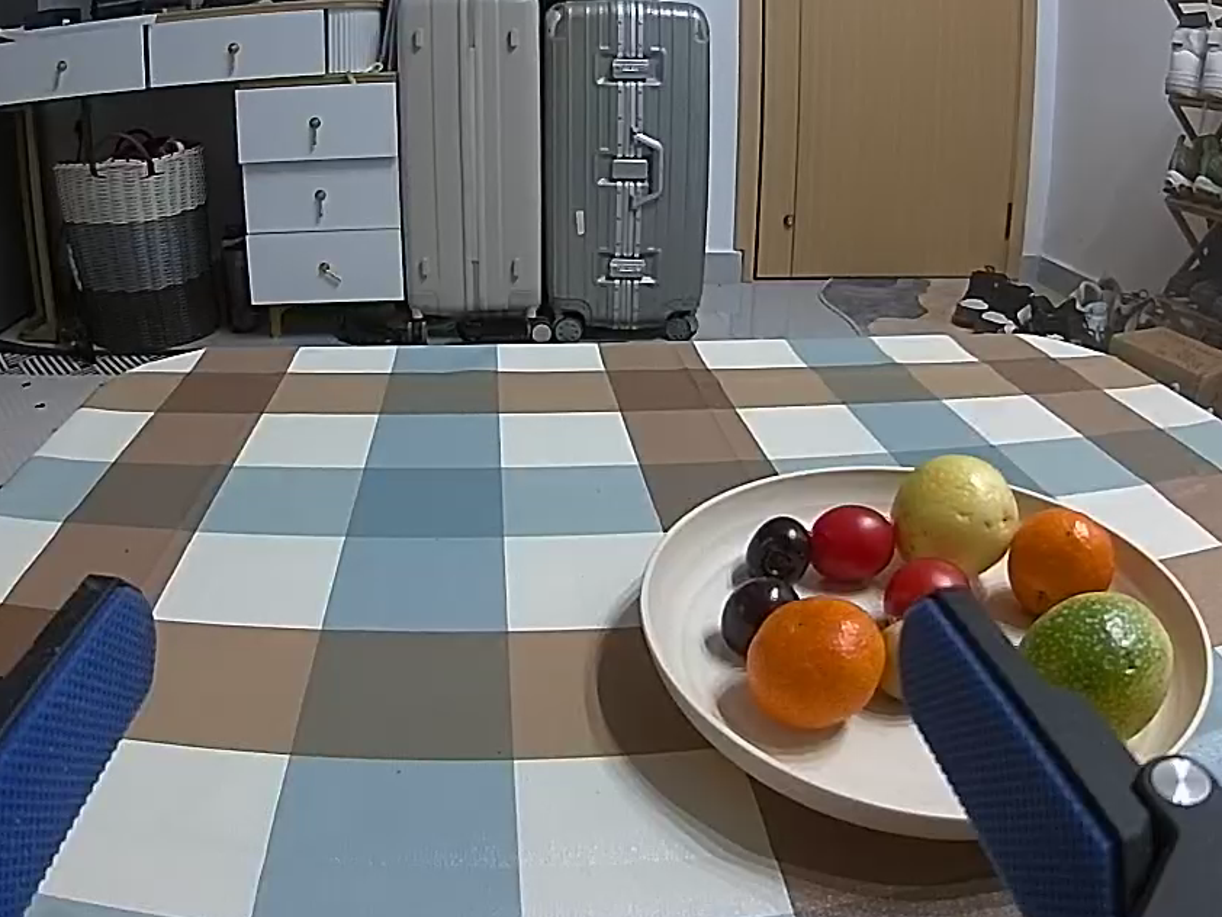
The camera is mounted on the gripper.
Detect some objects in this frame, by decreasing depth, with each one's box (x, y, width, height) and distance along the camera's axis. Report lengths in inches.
1. woven laundry basket: [51, 132, 168, 221], 70.4 in
2. dark purple fruit: [745, 517, 66, 63], 11.7 in
3. red fruit: [810, 505, 84, 83], 11.7 in
4. green fruit: [891, 454, 128, 122], 11.1 in
5. dark purple fruit: [720, 577, 78, 79], 10.5 in
6. red fruit: [884, 557, 93, 61], 10.4 in
7. orange fruit: [1007, 506, 109, 111], 10.3 in
8. orange fruit: [746, 596, 142, 134], 8.8 in
9. white plate: [640, 467, 572, 372], 8.4 in
10. green fruit: [1020, 593, 151, 147], 7.5 in

